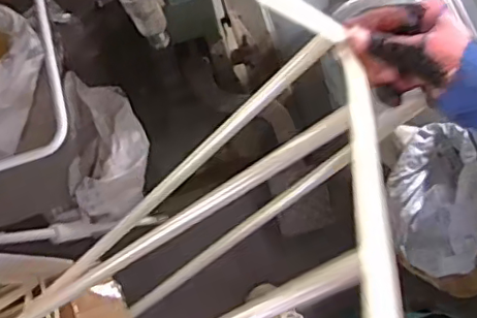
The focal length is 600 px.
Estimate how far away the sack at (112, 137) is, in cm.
138.6
